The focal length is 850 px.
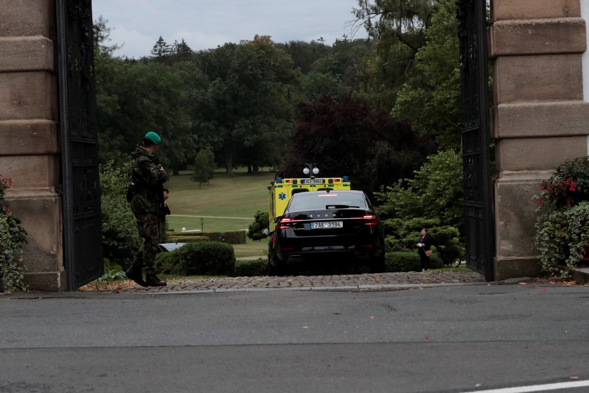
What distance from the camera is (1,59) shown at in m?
10.4

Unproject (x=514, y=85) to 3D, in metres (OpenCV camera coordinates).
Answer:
(2.69, -1.36, 10.39)

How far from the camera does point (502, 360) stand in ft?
18.1

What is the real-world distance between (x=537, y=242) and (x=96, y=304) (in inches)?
202

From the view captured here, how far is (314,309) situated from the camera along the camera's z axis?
790cm

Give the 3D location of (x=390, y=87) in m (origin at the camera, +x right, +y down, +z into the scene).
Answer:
(5.44, -6.13, 47.88)

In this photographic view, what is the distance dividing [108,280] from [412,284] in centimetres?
486

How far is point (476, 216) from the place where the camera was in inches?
437

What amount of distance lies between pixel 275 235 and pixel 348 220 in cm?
130

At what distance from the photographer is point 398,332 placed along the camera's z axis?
21.7 ft

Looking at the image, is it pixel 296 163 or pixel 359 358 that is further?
pixel 296 163

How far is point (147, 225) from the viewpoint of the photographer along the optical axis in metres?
11.0

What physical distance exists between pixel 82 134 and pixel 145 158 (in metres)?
0.91

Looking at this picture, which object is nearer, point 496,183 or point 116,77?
point 496,183

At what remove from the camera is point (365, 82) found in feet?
159

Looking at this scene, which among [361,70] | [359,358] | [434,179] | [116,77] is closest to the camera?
[359,358]

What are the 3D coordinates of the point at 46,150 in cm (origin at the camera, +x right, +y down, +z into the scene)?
(-304, -57, 1040)

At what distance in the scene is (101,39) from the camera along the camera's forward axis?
7512cm

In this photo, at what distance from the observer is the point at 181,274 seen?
19359 mm

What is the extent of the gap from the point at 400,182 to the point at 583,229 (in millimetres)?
27215

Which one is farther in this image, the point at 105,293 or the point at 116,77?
the point at 116,77

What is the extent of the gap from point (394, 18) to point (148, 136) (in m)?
34.7

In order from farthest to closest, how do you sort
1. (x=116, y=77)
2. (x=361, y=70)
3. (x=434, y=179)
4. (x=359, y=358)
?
(x=116, y=77)
(x=361, y=70)
(x=434, y=179)
(x=359, y=358)
